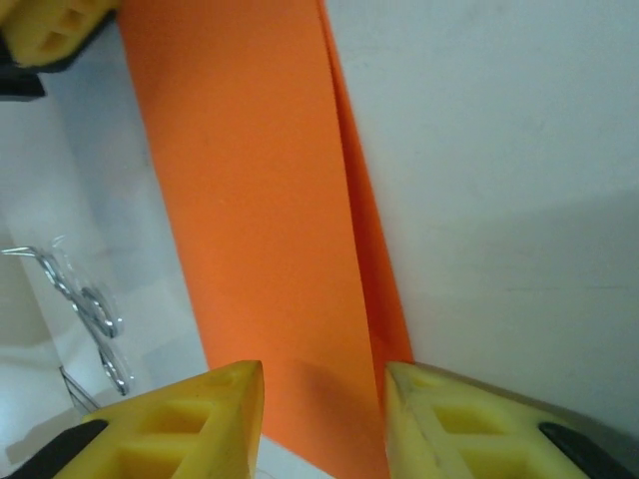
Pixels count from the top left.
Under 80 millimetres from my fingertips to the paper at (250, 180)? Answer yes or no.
Yes.
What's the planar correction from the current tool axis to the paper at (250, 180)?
Left: 22 millimetres / up: 35 millimetres.
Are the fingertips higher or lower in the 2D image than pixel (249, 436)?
Higher.
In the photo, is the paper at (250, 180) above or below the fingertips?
Above.
